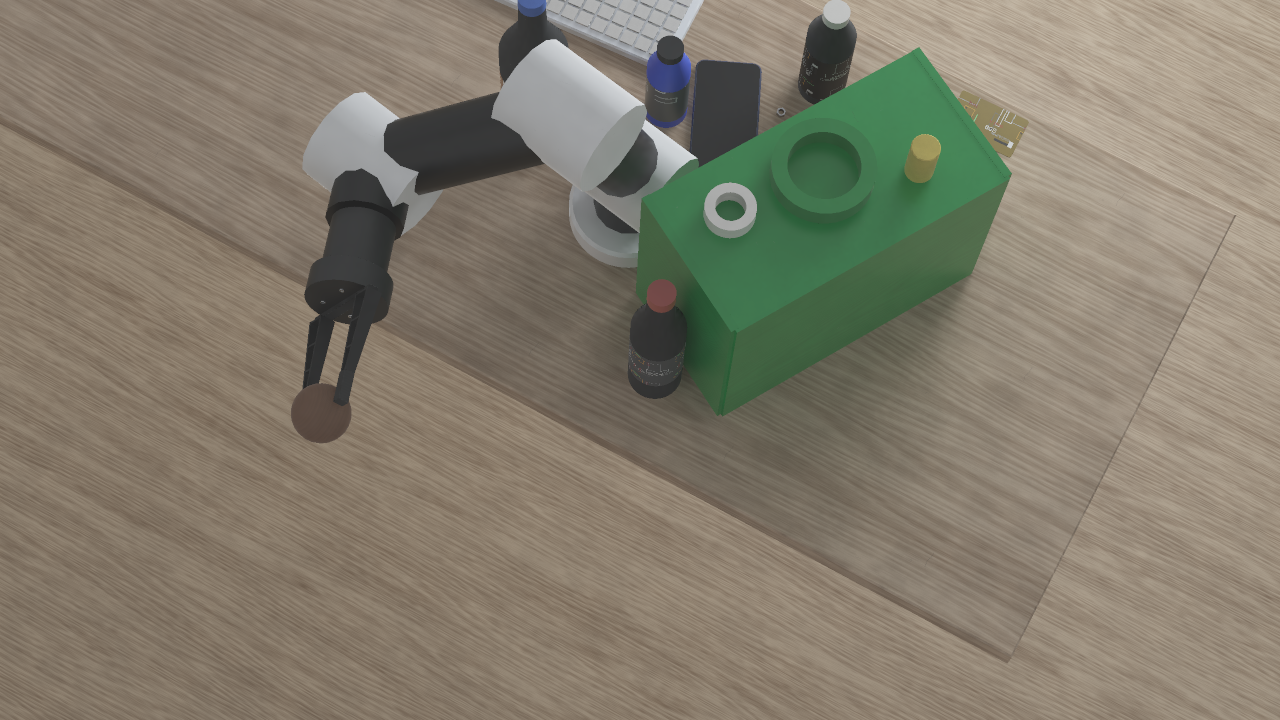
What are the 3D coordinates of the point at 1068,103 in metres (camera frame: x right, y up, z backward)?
(0.650, 0.389, -3.511)

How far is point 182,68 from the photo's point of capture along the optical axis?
2.686m

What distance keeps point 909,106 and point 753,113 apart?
0.992ft

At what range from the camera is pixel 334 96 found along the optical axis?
8.787 feet

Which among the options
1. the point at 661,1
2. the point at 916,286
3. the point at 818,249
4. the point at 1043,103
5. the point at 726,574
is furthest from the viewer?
the point at 1043,103

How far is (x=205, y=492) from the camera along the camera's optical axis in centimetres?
325.4

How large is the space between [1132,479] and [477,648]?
3.147 ft

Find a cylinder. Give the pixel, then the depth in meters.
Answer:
(922,158), 2.333 meters

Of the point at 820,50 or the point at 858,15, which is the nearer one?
the point at 820,50

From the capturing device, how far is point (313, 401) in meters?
2.156

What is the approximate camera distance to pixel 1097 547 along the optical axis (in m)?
3.258

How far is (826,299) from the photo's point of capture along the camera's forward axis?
7.840 ft

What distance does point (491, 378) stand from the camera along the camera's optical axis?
100.75 inches

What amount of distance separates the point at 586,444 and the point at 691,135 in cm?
74.8

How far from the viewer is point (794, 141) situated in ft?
7.770

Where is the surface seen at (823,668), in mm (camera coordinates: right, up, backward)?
(253, -425, -3185)

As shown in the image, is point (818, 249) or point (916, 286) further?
point (916, 286)

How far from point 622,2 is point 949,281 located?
1.670 feet
